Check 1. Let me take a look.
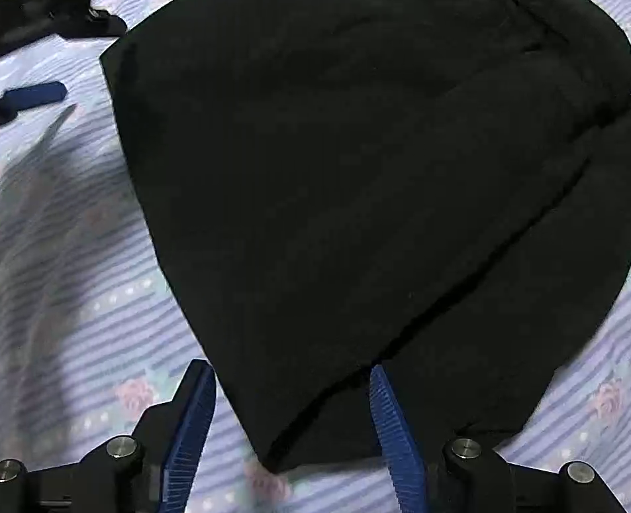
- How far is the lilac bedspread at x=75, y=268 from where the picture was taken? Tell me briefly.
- About 17.2 centimeters from the camera.
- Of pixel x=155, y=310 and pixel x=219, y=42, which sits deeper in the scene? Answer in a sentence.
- The more distant is pixel x=219, y=42.
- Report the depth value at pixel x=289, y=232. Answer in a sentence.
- I'd say 15.0 centimeters.
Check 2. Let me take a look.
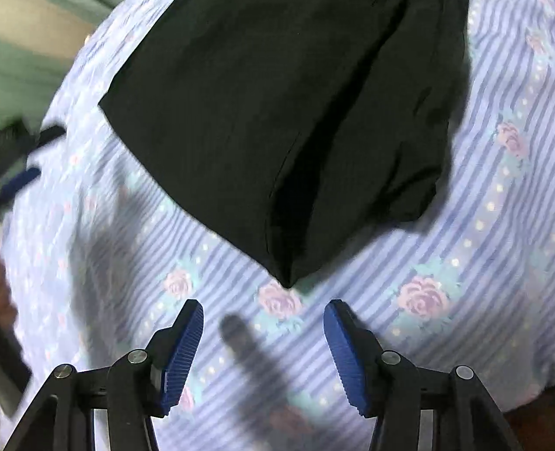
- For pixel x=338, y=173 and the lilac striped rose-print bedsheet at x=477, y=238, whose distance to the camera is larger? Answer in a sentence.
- My answer is pixel x=338, y=173.
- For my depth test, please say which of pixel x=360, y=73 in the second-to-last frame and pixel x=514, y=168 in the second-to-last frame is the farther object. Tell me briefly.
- Pixel x=360, y=73 in the second-to-last frame.
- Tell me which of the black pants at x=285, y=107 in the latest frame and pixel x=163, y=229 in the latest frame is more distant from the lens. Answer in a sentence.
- Pixel x=163, y=229 in the latest frame, it's more distant.
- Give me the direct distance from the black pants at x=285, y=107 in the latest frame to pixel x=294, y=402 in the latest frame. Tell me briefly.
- Somewhere around 13.3 centimeters.
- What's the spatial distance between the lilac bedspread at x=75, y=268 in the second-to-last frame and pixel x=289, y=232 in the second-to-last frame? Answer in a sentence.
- They're about 10.9 centimeters apart.
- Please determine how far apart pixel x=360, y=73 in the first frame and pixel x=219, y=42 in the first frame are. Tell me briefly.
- Approximately 8.1 centimeters.
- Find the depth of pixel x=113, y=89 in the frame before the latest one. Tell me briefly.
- Somewhere near 21.0 centimeters.
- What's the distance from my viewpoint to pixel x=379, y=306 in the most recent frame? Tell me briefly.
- Roughly 9.2 centimeters from the viewpoint.
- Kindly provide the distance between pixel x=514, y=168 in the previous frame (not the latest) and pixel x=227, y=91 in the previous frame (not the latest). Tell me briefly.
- Around 13.6 centimeters.
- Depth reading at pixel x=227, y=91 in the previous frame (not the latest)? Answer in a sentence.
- Its depth is about 18.5 centimeters.
